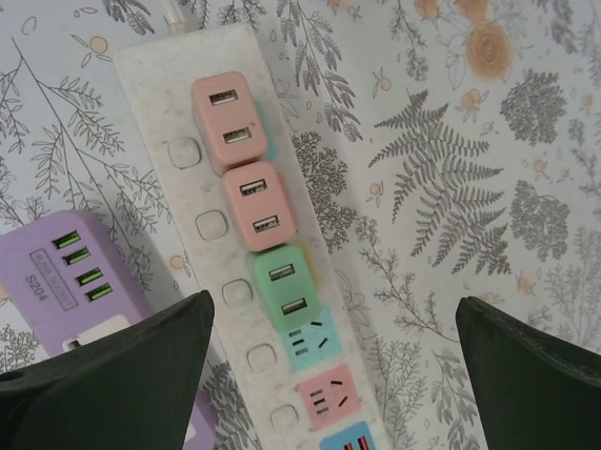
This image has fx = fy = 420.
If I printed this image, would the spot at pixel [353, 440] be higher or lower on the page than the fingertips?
lower
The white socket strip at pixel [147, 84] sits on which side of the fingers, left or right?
left
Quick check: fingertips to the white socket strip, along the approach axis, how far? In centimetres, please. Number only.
13
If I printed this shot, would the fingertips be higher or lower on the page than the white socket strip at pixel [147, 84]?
lower
